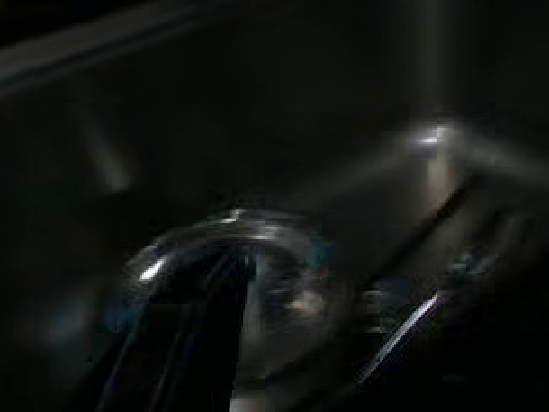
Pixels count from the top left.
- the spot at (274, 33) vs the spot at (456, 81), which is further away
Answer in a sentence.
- The spot at (456, 81) is the farther one.
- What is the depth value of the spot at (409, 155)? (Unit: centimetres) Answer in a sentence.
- It's 59.6 centimeters away.
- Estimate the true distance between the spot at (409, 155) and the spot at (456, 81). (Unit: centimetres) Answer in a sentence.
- My estimate is 7.4 centimeters.
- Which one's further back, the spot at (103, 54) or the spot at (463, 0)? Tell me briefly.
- Looks like the spot at (463, 0).
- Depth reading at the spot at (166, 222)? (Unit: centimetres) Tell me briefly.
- Somewhere near 50.2 centimeters.
